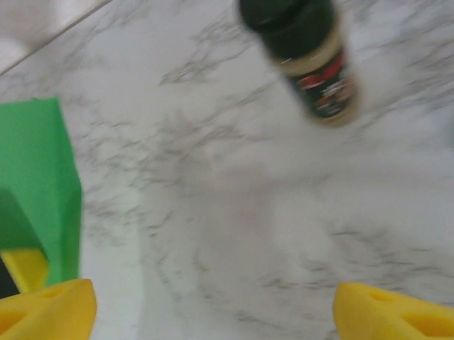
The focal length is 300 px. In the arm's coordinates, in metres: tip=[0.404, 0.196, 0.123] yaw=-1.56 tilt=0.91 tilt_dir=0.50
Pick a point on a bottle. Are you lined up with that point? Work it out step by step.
Bottle: pixel (298, 30)
Spot straight below the gripper: (306, 292)
Error right in the image ≈ 0.032 m (measured in the arm's xy plane; from this camera angle, the point appears left of the landing spot)
Error up in the image ≈ 0.105 m
Image right, in the arm's axes = (cos(yaw), sin(yaw)) = (cos(-1.56), sin(-1.56)) = (0.011, -1.000)
Image up, in the arm's axes = (-sin(yaw), cos(yaw)) = (1.000, 0.011)
Move = error right × image right + error up × image up = 0.032 × (0.011, -1.000) + 0.105 × (1.000, 0.011) = (0.105, -0.031) m
Target = tip + move = (0.404, 0.196) + (0.105, -0.031) = (0.509, 0.165) m
Distance to move = √(0.105² + (-0.031)²) = 0.109 m
Lined up (within 0.02 m)? 0.109 ≥ 0.02, so no
